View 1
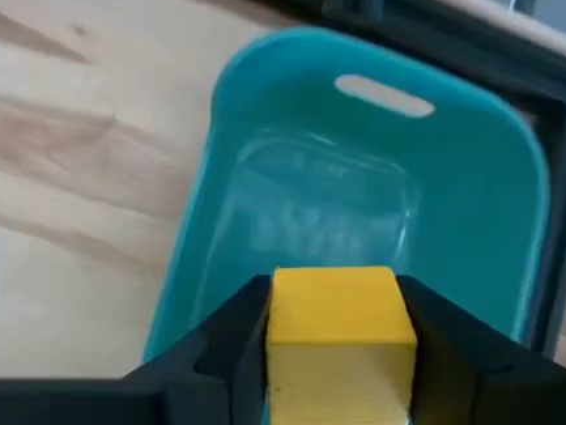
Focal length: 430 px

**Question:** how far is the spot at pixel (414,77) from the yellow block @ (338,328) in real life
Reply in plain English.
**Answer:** Measured point to point, the yellow block @ (338,328) and the spot at pixel (414,77) are 8.4 centimeters apart.

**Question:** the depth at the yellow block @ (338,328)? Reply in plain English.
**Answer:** The z-distance from the camera to the yellow block @ (338,328) is 8.3 centimeters.

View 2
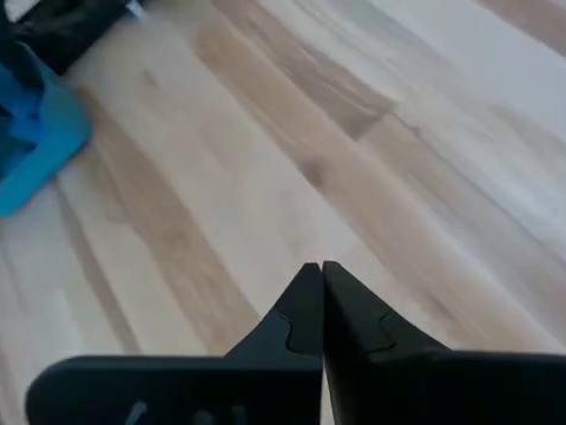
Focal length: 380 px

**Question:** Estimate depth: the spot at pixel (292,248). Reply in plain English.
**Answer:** Measured from the camera, the spot at pixel (292,248) is 27.0 centimeters away.

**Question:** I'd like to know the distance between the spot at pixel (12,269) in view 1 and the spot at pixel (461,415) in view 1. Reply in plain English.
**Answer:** The real-world distance between the spot at pixel (12,269) in view 1 and the spot at pixel (461,415) in view 1 is approximately 15.5 centimeters.

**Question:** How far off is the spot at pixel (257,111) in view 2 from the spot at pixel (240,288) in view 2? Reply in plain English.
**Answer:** Going straight from the spot at pixel (240,288) in view 2 to the spot at pixel (257,111) in view 2 covers 14.2 centimeters.

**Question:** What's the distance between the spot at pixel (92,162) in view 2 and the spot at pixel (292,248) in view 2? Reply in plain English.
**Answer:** The distance separating the spot at pixel (92,162) in view 2 and the spot at pixel (292,248) in view 2 is roughly 21.8 centimeters.

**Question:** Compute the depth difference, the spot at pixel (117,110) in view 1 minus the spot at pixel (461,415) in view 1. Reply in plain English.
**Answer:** Relative to the camera, the spot at pixel (117,110) in view 1 is deeper than the spot at pixel (461,415) in view 1 by 9.9 centimeters.

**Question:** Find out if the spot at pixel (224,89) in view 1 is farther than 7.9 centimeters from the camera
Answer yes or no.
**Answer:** Yes

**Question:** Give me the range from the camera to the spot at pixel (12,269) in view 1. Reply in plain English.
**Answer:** The spot at pixel (12,269) in view 1 is at a depth of 15.3 centimeters.

